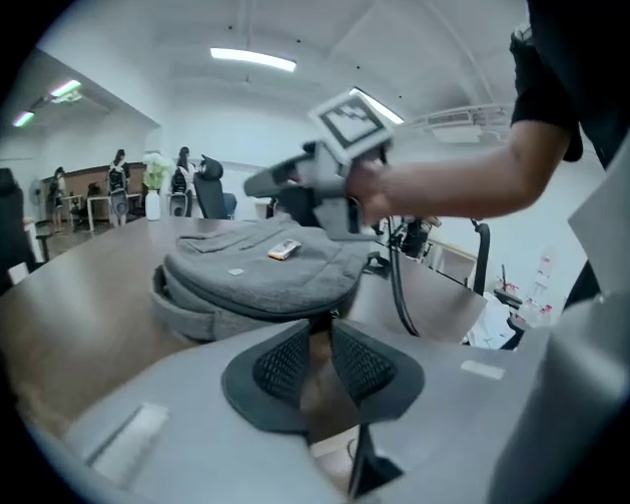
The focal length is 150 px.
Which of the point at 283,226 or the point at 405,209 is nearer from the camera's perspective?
the point at 405,209

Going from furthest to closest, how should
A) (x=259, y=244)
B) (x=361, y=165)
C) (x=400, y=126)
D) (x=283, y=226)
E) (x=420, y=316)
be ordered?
(x=400, y=126) → (x=283, y=226) → (x=259, y=244) → (x=420, y=316) → (x=361, y=165)

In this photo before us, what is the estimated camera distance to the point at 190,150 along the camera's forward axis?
85.35 inches

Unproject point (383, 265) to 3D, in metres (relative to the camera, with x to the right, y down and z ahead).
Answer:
(0.209, 0.041, 0.440)

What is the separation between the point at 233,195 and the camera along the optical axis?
2.79 m

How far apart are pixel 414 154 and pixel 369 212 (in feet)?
14.02

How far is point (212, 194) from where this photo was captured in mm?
1004

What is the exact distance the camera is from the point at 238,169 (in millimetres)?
2731

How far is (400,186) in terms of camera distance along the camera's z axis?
14.7cm

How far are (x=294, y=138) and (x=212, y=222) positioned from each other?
3.13 m

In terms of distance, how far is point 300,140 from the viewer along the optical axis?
2807mm

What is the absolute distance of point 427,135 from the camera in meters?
2.48

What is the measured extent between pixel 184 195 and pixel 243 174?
1.29 m

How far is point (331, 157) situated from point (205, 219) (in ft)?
2.40

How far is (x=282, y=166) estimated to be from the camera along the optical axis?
0.15m

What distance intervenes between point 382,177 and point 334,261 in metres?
0.18

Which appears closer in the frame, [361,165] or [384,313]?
[361,165]

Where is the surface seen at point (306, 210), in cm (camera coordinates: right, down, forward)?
(-1.0, -5.1, 18.4)

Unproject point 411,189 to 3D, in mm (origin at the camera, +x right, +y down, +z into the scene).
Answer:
(107, -69, 144)

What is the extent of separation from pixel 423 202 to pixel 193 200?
345.7cm

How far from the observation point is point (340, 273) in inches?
9.81

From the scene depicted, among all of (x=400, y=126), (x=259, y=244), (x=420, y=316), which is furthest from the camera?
(x=400, y=126)

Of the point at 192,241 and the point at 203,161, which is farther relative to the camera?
the point at 203,161
